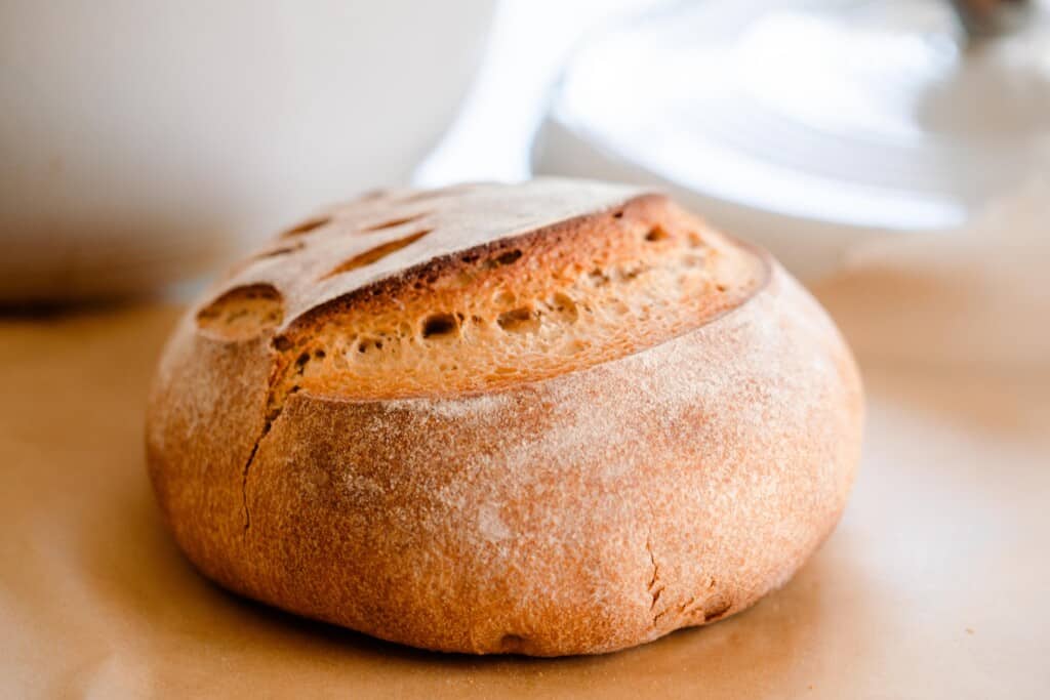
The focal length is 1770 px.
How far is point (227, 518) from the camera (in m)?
0.541
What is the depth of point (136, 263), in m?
0.726
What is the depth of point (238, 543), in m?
0.537
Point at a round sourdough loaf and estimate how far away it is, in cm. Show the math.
Location: (505, 421)
Opposite edges: (147, 421), (861, 416)
Span in pixels = √((861 - 147)² + (421 - 416)²) = 714 px
Real span ≈ 21.5 cm
Depth = focal length · real span / span in pixels = 1770 · 21.5 / 714 = 53.3 cm
